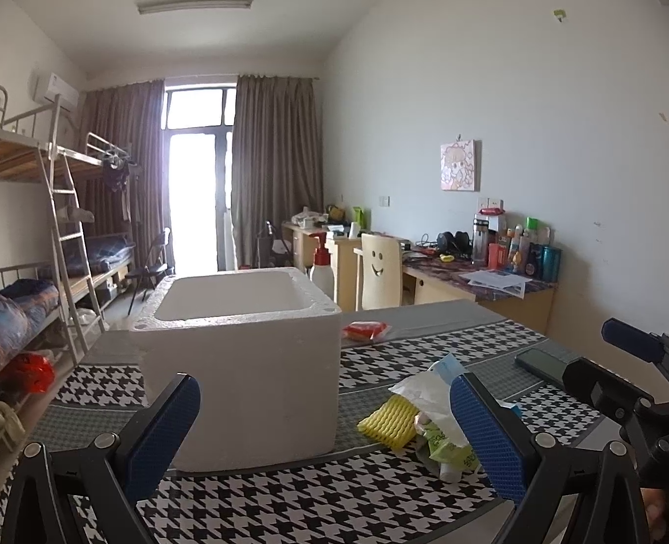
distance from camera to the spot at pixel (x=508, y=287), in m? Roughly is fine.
Maybe 0.94 m.
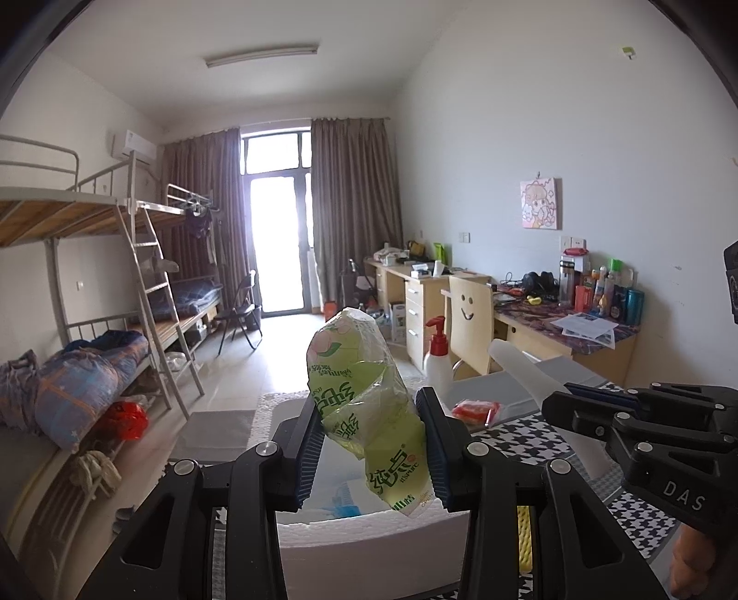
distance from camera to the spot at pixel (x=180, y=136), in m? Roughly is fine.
Maybe 2.62 m.
